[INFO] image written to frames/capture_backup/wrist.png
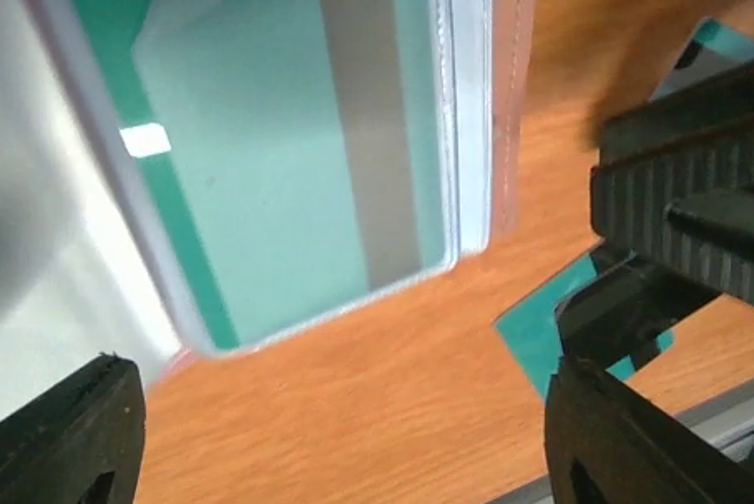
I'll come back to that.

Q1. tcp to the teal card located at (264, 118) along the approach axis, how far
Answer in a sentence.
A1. The teal card located at (264, 118) is 0.032 metres ahead.

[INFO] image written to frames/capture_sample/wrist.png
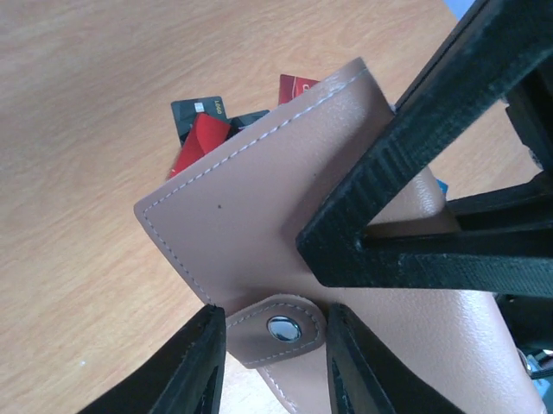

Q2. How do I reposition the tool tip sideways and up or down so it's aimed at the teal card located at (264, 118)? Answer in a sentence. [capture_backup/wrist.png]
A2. You'd go 0.014 metres to the left and 0.030 metres up.

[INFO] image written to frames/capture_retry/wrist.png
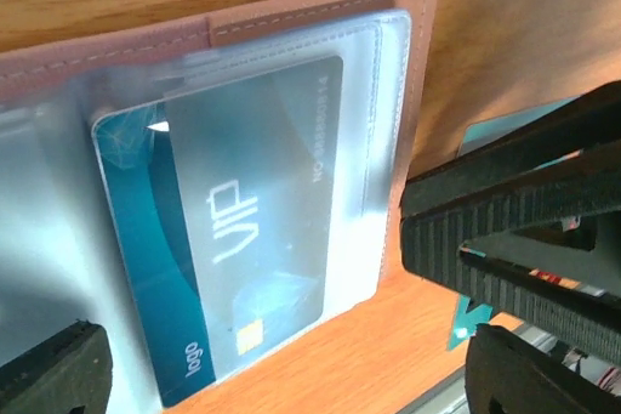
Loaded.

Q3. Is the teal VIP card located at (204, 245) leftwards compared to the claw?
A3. yes

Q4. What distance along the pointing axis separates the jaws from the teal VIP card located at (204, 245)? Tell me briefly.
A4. 0.018 metres more.

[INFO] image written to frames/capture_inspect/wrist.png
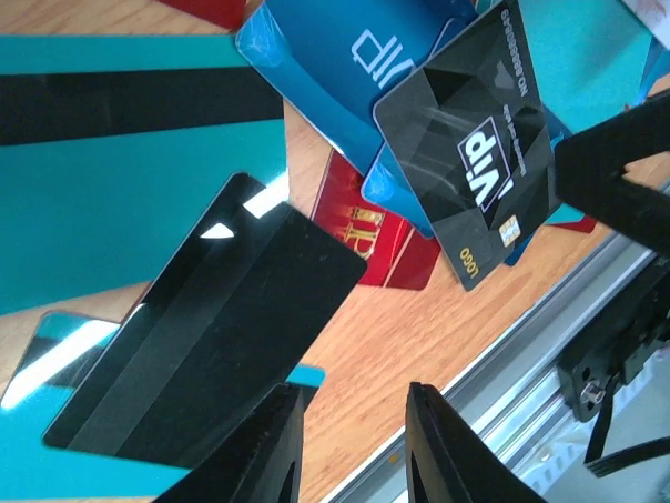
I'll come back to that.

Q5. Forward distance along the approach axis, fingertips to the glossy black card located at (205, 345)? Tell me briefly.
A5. About 0.025 metres.

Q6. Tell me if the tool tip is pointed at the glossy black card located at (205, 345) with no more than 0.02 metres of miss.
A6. no

